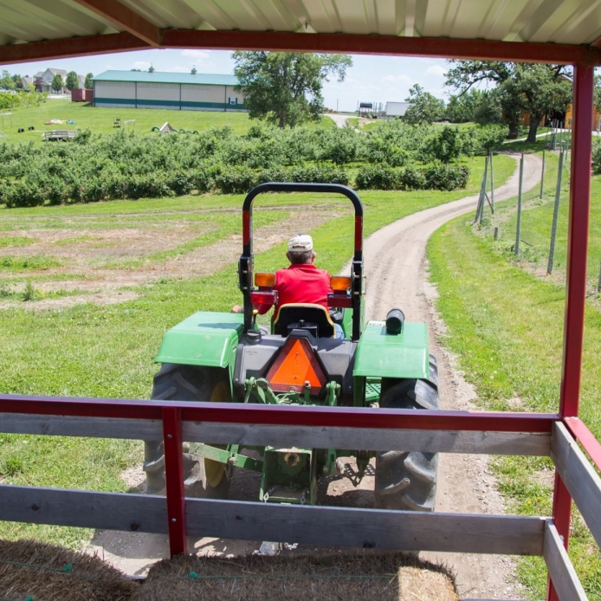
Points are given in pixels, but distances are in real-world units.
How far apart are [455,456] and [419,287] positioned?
715 centimetres

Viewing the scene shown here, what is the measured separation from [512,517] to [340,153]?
112 feet

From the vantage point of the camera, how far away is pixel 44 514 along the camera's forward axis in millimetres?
3040

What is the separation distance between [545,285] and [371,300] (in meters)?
2.83

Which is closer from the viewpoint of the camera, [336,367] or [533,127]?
[336,367]

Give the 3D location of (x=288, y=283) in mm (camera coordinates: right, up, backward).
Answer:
(-80, 116, -4890)

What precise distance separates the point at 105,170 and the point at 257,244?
1655cm

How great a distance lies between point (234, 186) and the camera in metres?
30.1

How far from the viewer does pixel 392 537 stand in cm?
291

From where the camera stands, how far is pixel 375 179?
101ft

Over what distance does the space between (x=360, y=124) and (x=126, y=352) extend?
64907mm

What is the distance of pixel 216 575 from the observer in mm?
2719

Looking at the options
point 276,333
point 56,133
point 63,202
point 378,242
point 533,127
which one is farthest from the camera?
point 56,133

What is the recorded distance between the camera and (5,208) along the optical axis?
2931 centimetres

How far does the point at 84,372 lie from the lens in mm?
7503

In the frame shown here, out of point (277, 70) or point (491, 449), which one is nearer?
point (491, 449)

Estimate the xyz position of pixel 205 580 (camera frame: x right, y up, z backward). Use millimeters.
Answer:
(-360, -1064, -2694)

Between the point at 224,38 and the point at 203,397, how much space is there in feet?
7.51

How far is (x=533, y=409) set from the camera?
248 inches

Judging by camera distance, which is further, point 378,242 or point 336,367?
point 378,242

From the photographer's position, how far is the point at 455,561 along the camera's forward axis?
13.7ft

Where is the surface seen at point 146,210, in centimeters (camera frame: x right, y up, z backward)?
(-561, 327, -2602)

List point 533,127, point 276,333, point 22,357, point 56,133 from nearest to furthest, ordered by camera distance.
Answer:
1. point 276,333
2. point 22,357
3. point 533,127
4. point 56,133
